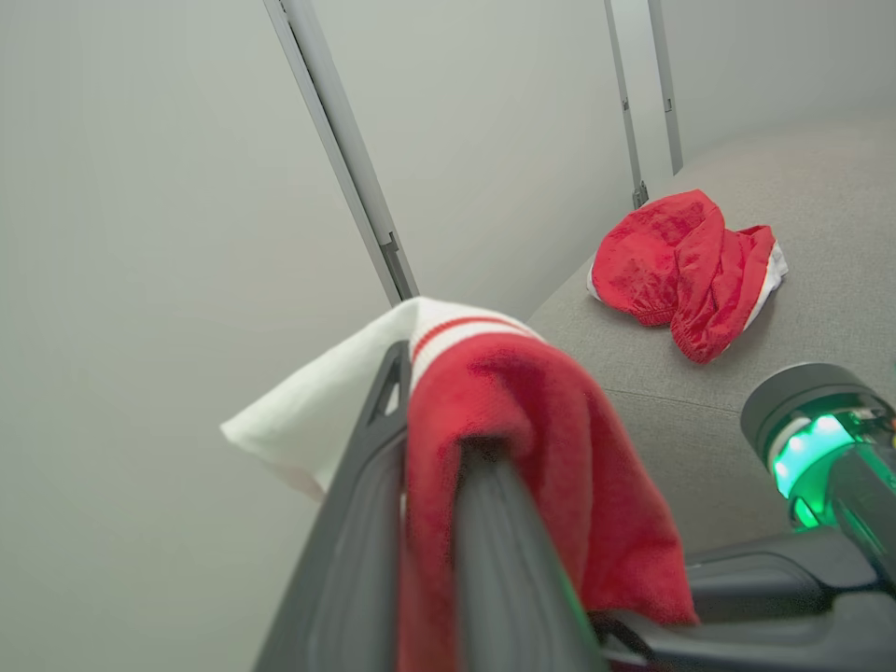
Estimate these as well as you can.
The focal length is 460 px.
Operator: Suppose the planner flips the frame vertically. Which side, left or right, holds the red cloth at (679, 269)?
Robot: right
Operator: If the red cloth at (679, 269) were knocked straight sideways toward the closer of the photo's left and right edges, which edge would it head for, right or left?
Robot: right
